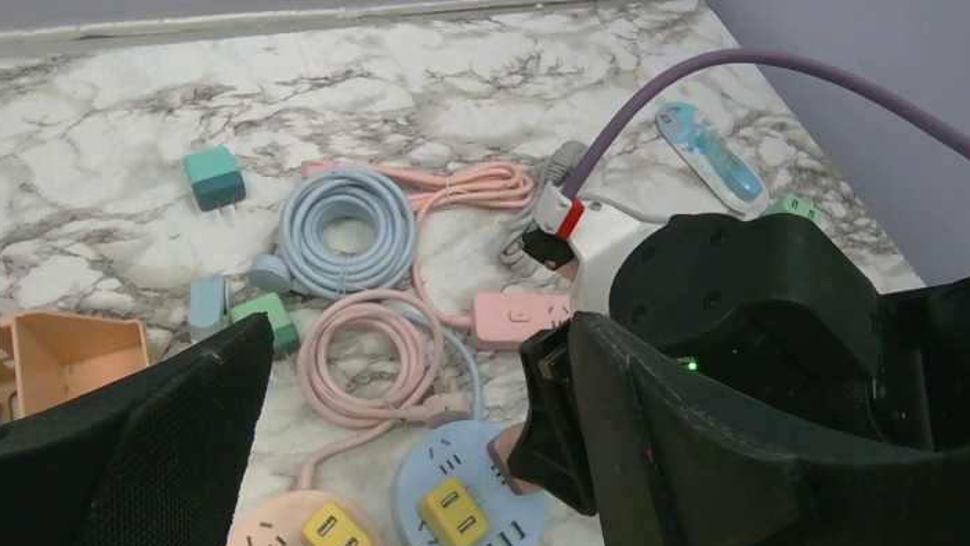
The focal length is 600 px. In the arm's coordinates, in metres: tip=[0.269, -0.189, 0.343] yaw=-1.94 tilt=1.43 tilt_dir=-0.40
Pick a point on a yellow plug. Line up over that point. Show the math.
Yellow plug: at (451, 513)
Where the gripper would land: (343, 512)
Error right in the picture ≈ 0.064 m
Error up in the picture ≈ -0.006 m
Picture right, in the arm's axes = (cos(yaw), sin(yaw)) = (cos(-1.94), sin(-1.94)) = (-0.361, -0.933)
Picture up, in the arm's axes = (-sin(yaw), cos(yaw)) = (0.933, -0.361)
Move = error right × picture right + error up × picture up = 0.064 × (-0.361, -0.933) + (-0.006) × (0.933, -0.361) = (-0.029, -0.058) m
Goal = tip + move = (0.269, -0.189) + (-0.029, -0.058) = (0.240, -0.247) m
Distance to move = √((-0.029)² + (-0.058)²) = 0.065 m
Lined up to begin with (within 0.02 m)? 0.065 ≥ 0.02, so no
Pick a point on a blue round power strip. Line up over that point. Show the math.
Blue round power strip: at (451, 456)
Where the gripper would land: (343, 512)
Error right in the picture ≈ 0.073 m
Error up in the picture ≈ 0.039 m
Picture right, in the arm's axes = (cos(yaw), sin(yaw)) = (cos(-1.94), sin(-1.94)) = (-0.361, -0.933)
Picture up, in the arm's axes = (-sin(yaw), cos(yaw)) = (0.933, -0.361)
Move = error right × picture right + error up × picture up = 0.073 × (-0.361, -0.933) + 0.039 × (0.933, -0.361) = (0.010, -0.082) m
Goal = tip + move = (0.269, -0.189) + (0.010, -0.082) = (0.279, -0.271) m
Distance to move = √(0.010² + (-0.082)²) = 0.083 m
Lined up to begin with (within 0.02 m)? 0.083 ≥ 0.02, so no
